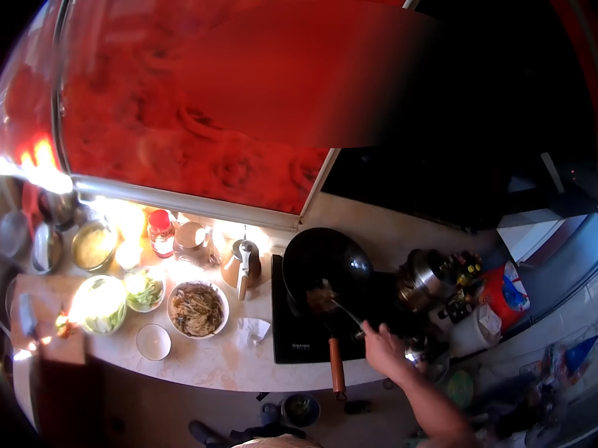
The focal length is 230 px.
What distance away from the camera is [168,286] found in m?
0.66

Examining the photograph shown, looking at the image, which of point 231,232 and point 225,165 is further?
point 231,232

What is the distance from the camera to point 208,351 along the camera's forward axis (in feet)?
1.93

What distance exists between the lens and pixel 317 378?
0.61 meters

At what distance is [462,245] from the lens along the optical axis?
950 mm

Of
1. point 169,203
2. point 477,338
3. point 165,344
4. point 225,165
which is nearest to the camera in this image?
point 225,165

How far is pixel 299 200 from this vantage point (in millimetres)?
299

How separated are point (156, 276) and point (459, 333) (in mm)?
1165

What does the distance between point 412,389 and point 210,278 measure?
0.69 meters

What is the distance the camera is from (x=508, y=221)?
1.927 feet

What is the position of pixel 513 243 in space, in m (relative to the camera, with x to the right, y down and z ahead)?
(0.755, 0.072, 0.548)

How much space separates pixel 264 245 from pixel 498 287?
1034 millimetres

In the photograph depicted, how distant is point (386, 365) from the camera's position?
361mm

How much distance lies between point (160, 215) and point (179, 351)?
43.0 cm

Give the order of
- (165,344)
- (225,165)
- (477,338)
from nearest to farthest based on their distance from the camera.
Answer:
(225,165), (165,344), (477,338)

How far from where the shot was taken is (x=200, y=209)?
1.033 ft

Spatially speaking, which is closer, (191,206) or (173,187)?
(173,187)

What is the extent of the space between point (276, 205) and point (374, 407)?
4.021 ft

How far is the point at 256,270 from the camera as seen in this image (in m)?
0.73

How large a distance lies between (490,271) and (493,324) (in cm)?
28.0

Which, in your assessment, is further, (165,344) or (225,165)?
(165,344)

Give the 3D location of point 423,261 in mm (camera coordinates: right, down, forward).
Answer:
(424, 128, 698)

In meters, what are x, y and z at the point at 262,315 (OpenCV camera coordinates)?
(-0.121, 0.297, 0.699)
